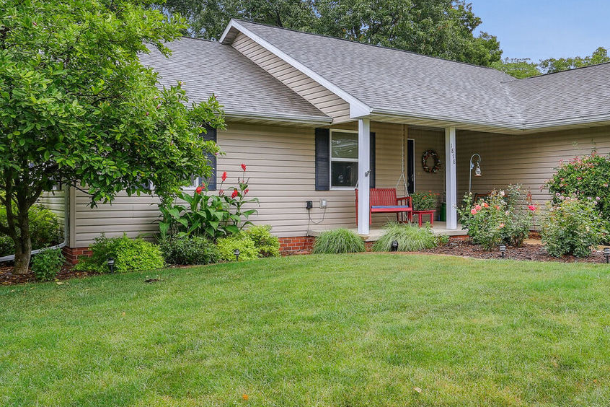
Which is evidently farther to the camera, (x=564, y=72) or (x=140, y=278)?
(x=564, y=72)

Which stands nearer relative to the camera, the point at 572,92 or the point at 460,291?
the point at 460,291

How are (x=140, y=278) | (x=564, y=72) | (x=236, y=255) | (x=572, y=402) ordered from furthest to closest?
(x=564, y=72) → (x=236, y=255) → (x=140, y=278) → (x=572, y=402)

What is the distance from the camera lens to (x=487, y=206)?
9.98 m

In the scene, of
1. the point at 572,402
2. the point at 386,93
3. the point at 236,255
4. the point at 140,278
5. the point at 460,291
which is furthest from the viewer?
the point at 386,93

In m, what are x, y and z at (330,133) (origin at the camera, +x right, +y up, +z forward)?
(0.61, 1.51, 11.72)

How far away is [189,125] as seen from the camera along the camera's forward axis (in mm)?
7876

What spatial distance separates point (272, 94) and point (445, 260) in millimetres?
5605

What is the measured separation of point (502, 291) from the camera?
5.49 meters

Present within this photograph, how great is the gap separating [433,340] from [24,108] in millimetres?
5054

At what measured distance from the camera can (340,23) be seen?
2523 cm

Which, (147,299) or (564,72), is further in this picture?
(564,72)

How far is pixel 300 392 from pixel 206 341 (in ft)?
4.41

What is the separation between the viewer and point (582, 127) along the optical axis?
1117 cm

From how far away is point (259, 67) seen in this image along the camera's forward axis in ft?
44.1

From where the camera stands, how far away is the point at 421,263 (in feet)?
25.5

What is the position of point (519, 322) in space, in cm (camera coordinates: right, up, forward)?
(184, -102, 440)

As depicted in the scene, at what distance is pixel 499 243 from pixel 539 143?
3688mm

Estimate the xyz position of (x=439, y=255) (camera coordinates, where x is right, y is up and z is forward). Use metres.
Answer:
(2.27, -0.87, 8.82)

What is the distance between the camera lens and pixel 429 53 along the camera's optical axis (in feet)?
83.8

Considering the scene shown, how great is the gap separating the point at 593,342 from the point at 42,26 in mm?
7042

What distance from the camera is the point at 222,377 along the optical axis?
146 inches

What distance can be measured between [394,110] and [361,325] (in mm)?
6399
